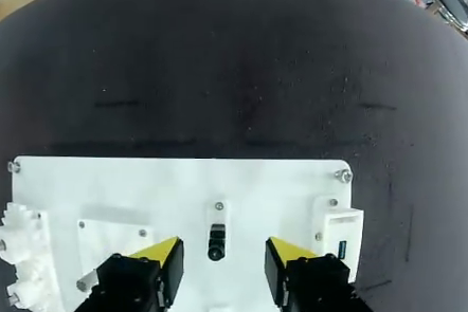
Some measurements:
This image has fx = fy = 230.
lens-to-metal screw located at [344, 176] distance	14.0 cm.
